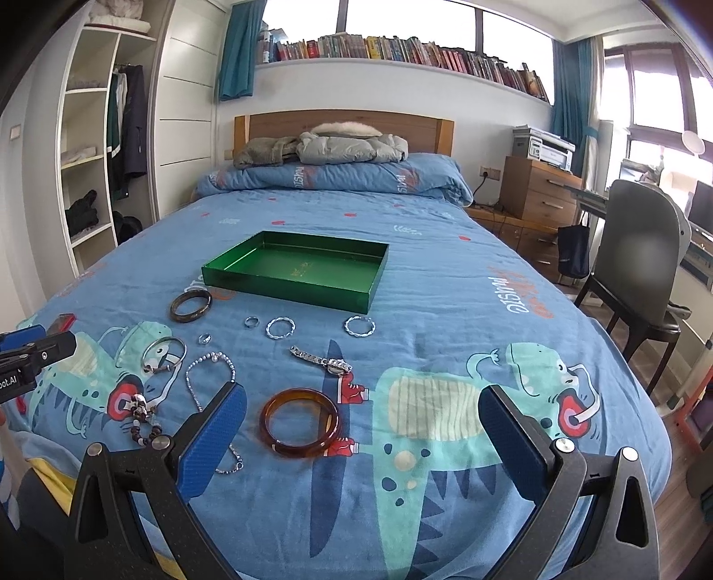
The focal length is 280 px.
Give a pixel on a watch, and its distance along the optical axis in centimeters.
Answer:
(322, 359), 30.8 centimeters

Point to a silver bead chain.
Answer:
(210,379)

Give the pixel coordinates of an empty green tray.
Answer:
[371,284]

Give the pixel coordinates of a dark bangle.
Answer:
[190, 304]

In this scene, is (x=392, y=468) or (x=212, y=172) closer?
(x=392, y=468)

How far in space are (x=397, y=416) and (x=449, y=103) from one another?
2.06 metres

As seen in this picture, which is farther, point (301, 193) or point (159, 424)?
point (301, 193)

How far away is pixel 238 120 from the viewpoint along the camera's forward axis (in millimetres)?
1526

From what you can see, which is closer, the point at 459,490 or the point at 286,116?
the point at 459,490

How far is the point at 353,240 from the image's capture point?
568mm

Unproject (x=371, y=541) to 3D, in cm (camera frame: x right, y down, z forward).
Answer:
(0.6, 18.3, 15.4)

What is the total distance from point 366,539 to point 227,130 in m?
2.35

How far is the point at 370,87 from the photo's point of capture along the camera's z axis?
146.9cm

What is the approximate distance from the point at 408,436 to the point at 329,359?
126 mm

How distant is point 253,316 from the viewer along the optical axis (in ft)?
1.22

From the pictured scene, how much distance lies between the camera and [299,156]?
4.266 feet

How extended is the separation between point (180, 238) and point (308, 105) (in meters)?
1.50

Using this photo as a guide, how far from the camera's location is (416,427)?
0.24 metres

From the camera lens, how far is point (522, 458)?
65mm

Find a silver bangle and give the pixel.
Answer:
[164,354]

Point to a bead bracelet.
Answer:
[144, 417]

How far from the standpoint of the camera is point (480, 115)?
151.7 centimetres

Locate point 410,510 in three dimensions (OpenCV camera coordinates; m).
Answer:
(0.039, 0.168, 0.177)
